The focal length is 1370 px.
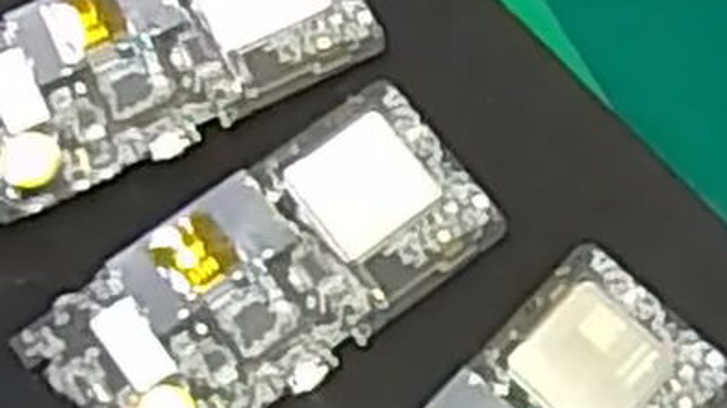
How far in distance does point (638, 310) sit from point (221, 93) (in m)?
0.163

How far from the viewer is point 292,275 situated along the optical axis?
46.2 cm

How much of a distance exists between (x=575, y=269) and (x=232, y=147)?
0.413 ft

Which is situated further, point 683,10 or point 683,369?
point 683,10

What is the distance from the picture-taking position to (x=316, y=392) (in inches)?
17.78

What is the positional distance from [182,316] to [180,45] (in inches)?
3.90

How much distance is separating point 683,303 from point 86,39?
0.748ft

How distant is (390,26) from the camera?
49.2 centimetres

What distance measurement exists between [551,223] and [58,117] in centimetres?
17.6

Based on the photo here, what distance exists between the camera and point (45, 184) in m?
0.474

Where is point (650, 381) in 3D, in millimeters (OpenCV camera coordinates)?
(94, 58, 447)

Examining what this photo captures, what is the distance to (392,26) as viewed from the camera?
0.492 metres

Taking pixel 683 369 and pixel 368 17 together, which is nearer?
pixel 683 369

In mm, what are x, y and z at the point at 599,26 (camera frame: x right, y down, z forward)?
(88, -66, 501)

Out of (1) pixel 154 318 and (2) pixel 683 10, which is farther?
(2) pixel 683 10

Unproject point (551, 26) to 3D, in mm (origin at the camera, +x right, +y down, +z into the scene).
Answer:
(69, -65, 500)

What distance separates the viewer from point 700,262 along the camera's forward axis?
0.463 m

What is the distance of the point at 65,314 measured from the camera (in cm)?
45.9

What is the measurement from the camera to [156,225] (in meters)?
0.466

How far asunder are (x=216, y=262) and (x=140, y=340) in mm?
36

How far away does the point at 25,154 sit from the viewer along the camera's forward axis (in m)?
0.477
